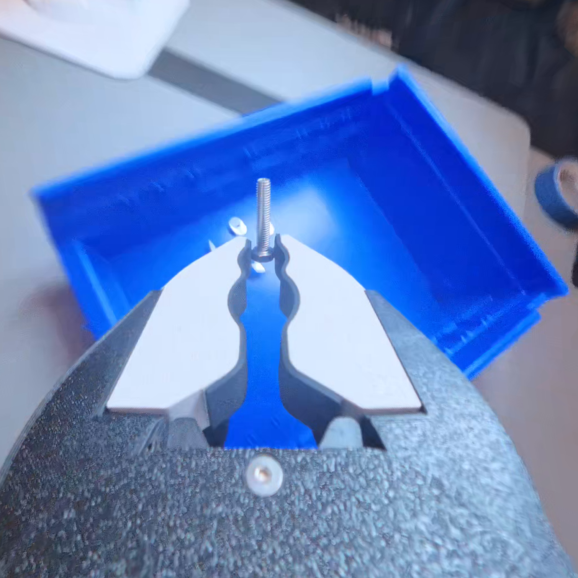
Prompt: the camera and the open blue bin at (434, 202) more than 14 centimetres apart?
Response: yep

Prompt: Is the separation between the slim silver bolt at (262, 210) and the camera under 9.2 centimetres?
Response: nope

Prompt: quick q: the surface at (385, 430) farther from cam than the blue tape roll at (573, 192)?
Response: nope

